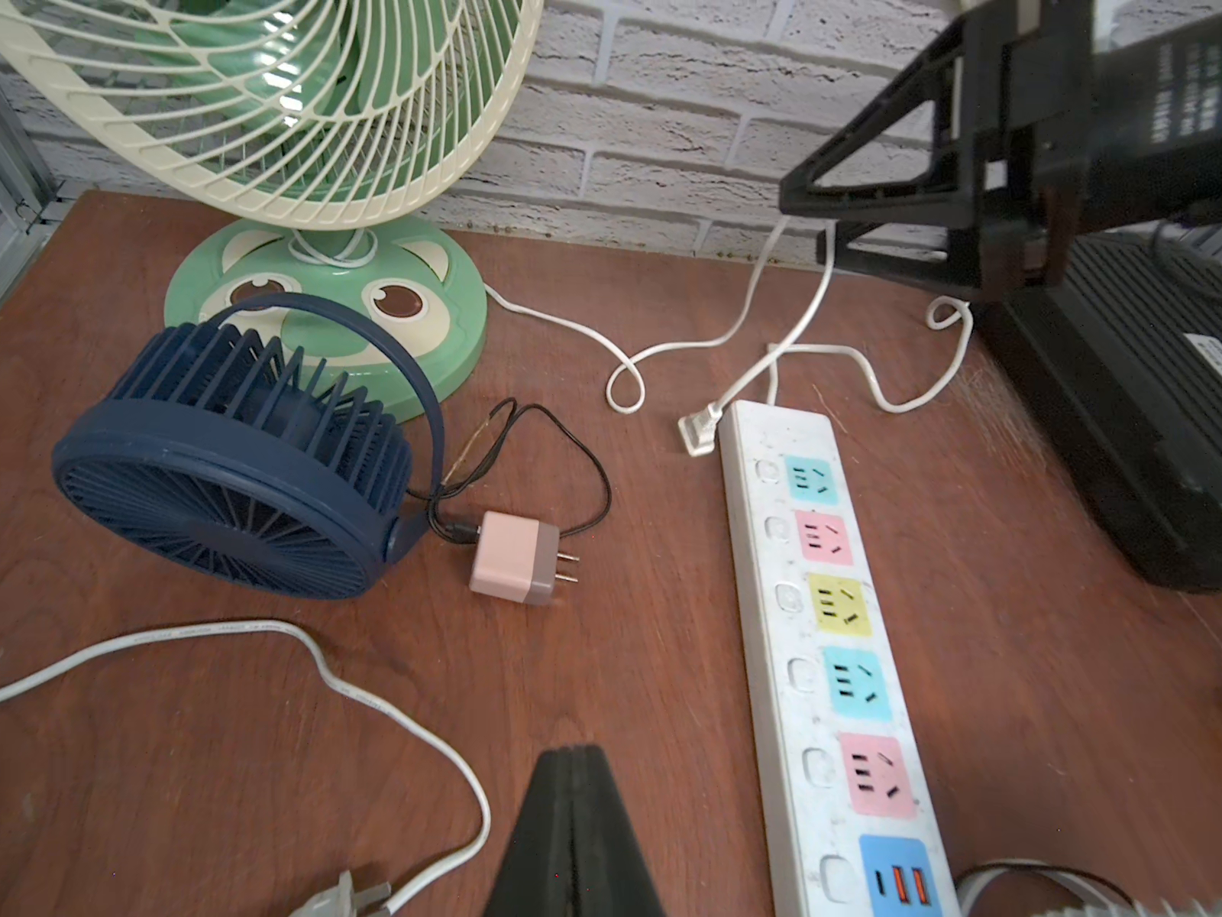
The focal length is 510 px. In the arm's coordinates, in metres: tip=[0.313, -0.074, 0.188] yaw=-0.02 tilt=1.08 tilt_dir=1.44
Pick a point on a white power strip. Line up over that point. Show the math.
White power strip: at (858, 857)
Spot straight below the gripper: (503, 807)
Offset right in the image ~ 0.159 m
Offset up in the image ~ -0.020 m
Image right, in the arm's axes = (cos(yaw), sin(yaw)) = (cos(-0.02), sin(-0.02)) = (1.000, -0.020)
Image up, in the arm's axes = (-sin(yaw), cos(yaw)) = (0.020, 1.000)
Move = offset right * image right + offset up * image up = 0.159 * (1.000, -0.020) + (-0.020) * (0.020, 1.000) = (0.159, -0.023) m
New position = tip + move = (0.313, -0.074) + (0.159, -0.023) = (0.472, -0.097) m
Distance to move = sqrt(0.159**2 + (-0.023)**2) = 0.161 m
Lined up already (within 0.02 m)? 0.161 >= 0.02, so no
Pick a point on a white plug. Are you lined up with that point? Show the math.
White plug: at (700, 425)
Spot straight below the gripper: (503, 807)
Offset right in the image ~ 0.124 m
Offset up in the image ~ 0.218 m
Image right, in the arm's axes = (cos(yaw), sin(yaw)) = (cos(-0.02), sin(-0.02)) = (1.000, -0.020)
Image up, in the arm's axes = (-sin(yaw), cos(yaw)) = (0.020, 1.000)
Move = offset right * image right + offset up * image up = 0.124 * (1.000, -0.020) + 0.218 * (0.020, 1.000) = (0.128, 0.216) m
New position = tip + move = (0.313, -0.074) + (0.128, 0.216) = (0.441, 0.142) m
Distance to move = sqrt(0.128**2 + 0.216**2) = 0.251 m
Lined up (within 0.02 m)? 0.251 >= 0.02, so no
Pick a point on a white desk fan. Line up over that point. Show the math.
White desk fan: at (308, 112)
Spot straight below the gripper: (503, 807)
Offset right in the image ~ -0.119 m
Offset up in the image ~ 0.247 m
Image right, in the arm's axes = (cos(yaw), sin(yaw)) = (cos(-0.02), sin(-0.02)) = (1.000, -0.020)
Image up, in the arm's axes = (-sin(yaw), cos(yaw)) = (0.020, 1.000)
Move = offset right * image right + offset up * image up = -0.119 * (1.000, -0.020) + 0.247 * (0.020, 1.000) = (-0.114, 0.249) m
New position = tip + move = (0.313, -0.074) + (-0.114, 0.249) = (0.199, 0.175) m
Distance to move = sqrt((-0.114)**2 + 0.249**2) = 0.274 m
Lined up already (within 0.02 m)? 0.274 >= 0.02, so no
